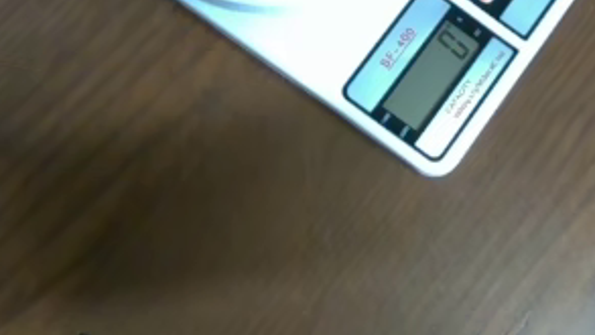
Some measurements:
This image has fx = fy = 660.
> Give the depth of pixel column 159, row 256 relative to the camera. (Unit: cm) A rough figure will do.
32 cm
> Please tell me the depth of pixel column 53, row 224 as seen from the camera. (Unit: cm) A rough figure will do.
33 cm
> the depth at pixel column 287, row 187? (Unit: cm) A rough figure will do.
32 cm
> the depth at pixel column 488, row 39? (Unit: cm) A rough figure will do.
30 cm
